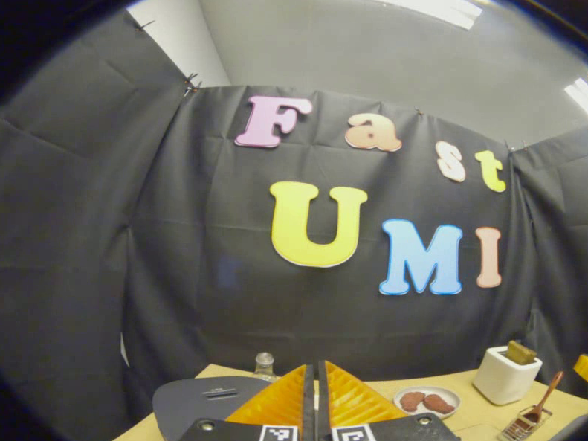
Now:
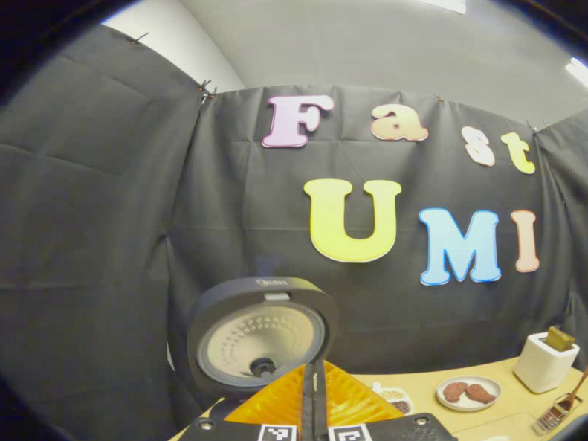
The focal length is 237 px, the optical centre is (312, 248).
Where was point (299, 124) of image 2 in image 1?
[275, 125]
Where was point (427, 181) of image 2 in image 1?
[394, 191]
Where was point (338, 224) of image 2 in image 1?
[301, 227]
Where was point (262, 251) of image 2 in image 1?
[223, 249]
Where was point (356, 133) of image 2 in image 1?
[329, 139]
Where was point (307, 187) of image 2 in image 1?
[273, 188]
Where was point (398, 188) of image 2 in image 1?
[364, 196]
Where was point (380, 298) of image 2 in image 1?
[336, 304]
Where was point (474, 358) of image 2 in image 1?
[430, 369]
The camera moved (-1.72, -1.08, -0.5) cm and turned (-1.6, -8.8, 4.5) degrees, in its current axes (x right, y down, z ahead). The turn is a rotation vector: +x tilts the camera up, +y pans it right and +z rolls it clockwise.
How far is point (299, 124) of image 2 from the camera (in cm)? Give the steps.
Match in image 1: (275, 125)
Lens distortion: too large to triangulate
Depth ~ 96.8 cm
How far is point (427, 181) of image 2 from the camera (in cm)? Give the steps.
Match in image 1: (394, 191)
Lens distortion: too large to triangulate
Depth ~ 86.5 cm
